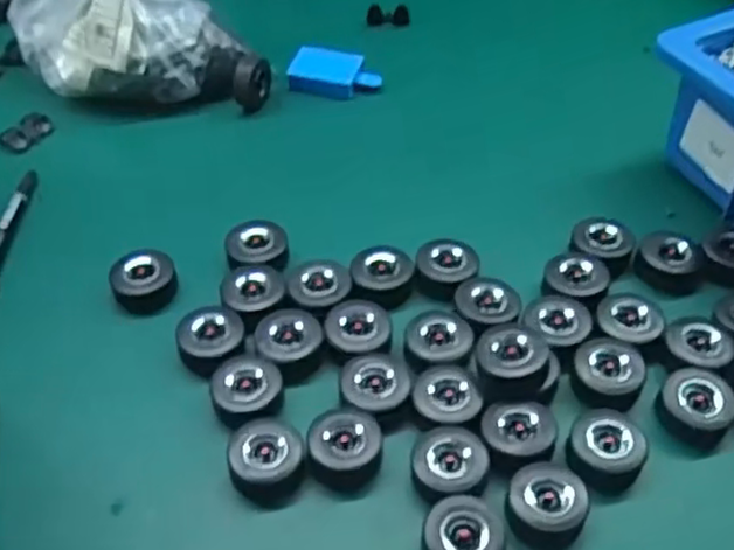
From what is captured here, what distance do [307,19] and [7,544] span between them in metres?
0.477

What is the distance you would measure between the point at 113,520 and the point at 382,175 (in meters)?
0.304

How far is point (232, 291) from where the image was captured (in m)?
0.474

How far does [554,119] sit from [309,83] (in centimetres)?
18.4

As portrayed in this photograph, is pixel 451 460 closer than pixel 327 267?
Yes

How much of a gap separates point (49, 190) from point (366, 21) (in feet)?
0.983

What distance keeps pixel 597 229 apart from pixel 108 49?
352 mm

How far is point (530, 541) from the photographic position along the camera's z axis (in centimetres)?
39.3

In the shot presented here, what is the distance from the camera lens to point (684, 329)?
1.497 ft

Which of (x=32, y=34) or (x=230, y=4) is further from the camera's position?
(x=230, y=4)

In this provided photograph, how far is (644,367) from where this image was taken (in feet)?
1.445

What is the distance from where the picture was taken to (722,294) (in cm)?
48.1

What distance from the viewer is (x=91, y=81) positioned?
59.0 cm

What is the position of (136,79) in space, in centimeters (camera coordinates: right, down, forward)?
(-16.4, -13.9, 59.1)

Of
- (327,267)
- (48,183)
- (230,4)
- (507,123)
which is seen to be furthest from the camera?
(230,4)

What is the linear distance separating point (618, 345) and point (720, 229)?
0.397ft

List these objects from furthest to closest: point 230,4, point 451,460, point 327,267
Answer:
point 230,4, point 327,267, point 451,460

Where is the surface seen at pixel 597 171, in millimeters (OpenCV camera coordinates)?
(159, -72, 578)

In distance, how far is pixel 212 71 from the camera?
608 millimetres

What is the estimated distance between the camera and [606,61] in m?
0.648

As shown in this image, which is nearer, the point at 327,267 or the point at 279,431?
the point at 279,431

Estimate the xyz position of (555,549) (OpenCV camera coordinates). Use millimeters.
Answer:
(89, 130, 394)

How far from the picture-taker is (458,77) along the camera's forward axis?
0.643 m
